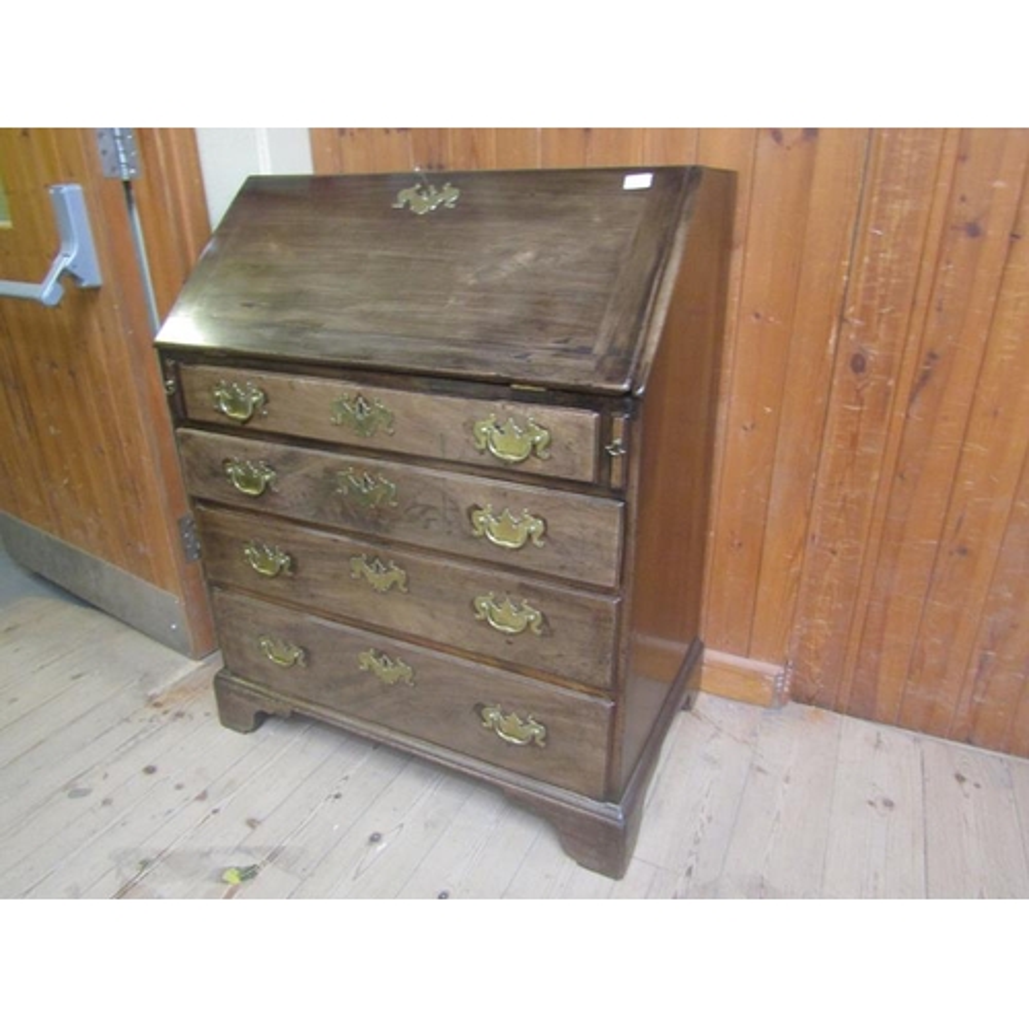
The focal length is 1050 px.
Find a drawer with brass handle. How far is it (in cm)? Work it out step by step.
Pixel: (418, 505)
Edges: (184, 459), (620, 546)
Size in the image = √((620 - 184)² + (546 - 459)²) = 445 px
Actual size ≈ 68.9 cm
Depth = focal length · actual size / size in the image = 1050 · 68.9 / 445 = 162.6 cm
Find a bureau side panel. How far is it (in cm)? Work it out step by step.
Pixel: (676, 480)
Edges: (620, 789), (706, 171)
Size in the image = √((706 - 620)² + (789 - 171)²) = 624 px
Actual size ≈ 101.8 cm
Depth = focal length · actual size / size in the image = 1050 · 101.8 / 624 = 171.3 cm
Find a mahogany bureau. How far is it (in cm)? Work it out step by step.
Pixel: (459, 464)
Edges: (410, 173), (577, 859)
Size in the image = √((577 - 410)² + (859 - 173)²) = 706 px
Actual size ≈ 112.4 cm
Depth = focal length · actual size / size in the image = 1050 · 112.4 / 706 = 167.2 cm
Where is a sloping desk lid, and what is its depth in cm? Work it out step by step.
Pixel: (441, 272)
Edges: (186, 285), (667, 264)
Size in the image = √((667 - 186)² + (285 - 264)²) = 481 px
Actual size ≈ 75.1 cm
Depth = focal length · actual size / size in the image = 1050 · 75.1 / 481 = 163.9 cm
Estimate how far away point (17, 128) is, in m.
1.969
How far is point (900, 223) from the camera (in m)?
1.742
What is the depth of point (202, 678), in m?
2.284
